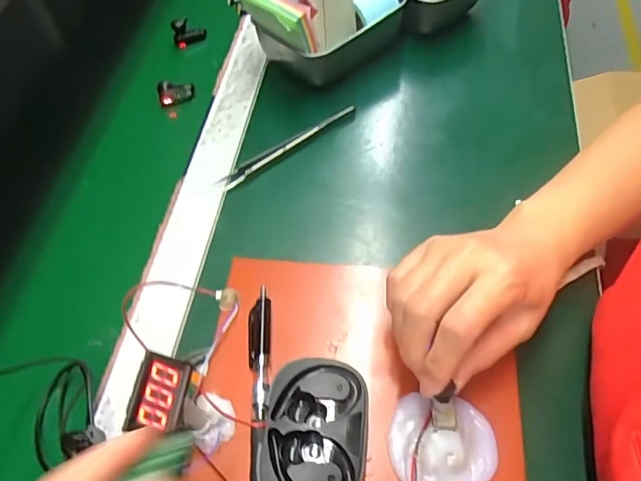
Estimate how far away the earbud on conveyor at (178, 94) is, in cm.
49.2
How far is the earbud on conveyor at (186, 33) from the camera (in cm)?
53.3
